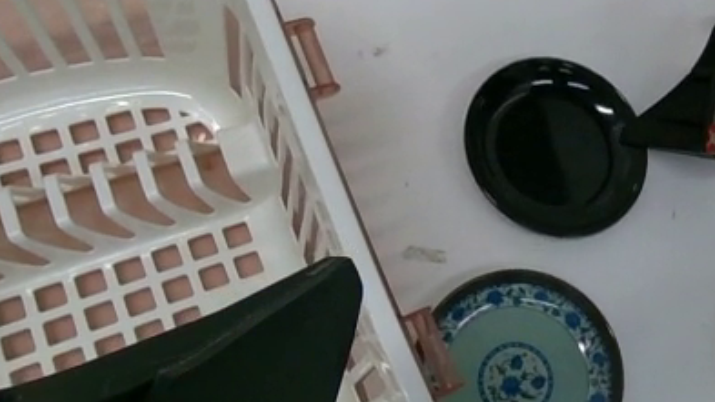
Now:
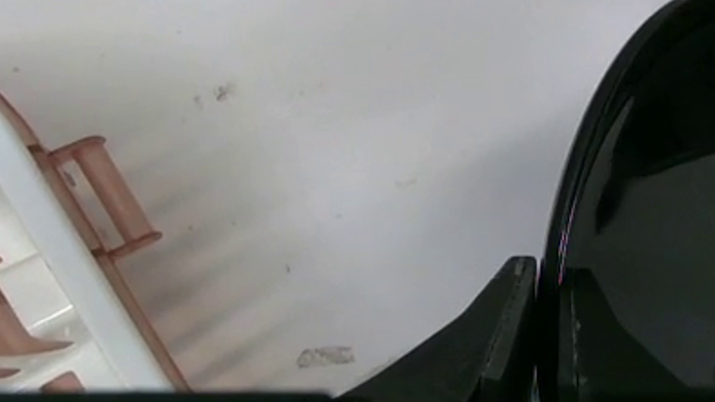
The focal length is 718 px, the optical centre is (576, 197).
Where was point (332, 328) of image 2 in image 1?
[432, 233]
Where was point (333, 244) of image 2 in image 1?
[443, 172]
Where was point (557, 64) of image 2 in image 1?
[636, 68]
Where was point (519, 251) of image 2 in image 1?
hidden
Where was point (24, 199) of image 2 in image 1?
[268, 38]
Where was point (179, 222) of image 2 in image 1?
[334, 136]
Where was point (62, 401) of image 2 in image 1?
on the gripper
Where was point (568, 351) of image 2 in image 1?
on the gripper
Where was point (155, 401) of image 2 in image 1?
on the gripper
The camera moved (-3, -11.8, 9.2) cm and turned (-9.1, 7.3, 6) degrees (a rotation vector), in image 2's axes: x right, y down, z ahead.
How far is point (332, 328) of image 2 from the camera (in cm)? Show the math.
In image 1: (432, 233)
Lens distortion: small
Without the rotation = (432, 233) rotated by (9.1, -7.3, -6) degrees = (332, 138)
Shift in y = 138 - 328 = -190 px
Pixels from centre = 138 - 197 = -59 px
Depth = (focal length * move down - pixels from centre * move ahead) / shift = (718 * (-11.8) - (-59) * 9.2) / (-190) = (-8472.4 - (-542.8)) / (-190) = -7929.6 / (-190) = 41.7 cm
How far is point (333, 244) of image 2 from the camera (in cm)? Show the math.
In image 1: (443, 172)
Lens distortion: small
Without the rotation = (443, 172) rotated by (9.1, -7.3, -6) degrees = (334, 73)
Shift in y = 73 - 244 = -171 px
Pixels from centre = 73 - 197 = -124 px
Depth = (focal length * move down - pixels from centre * move ahead) / shift = (718 * (-11.8) - (-124) * 9.2) / (-171) = (-8472.4 - (-1140.8)) / (-171) = -7331.6 / (-171) = 42.9 cm
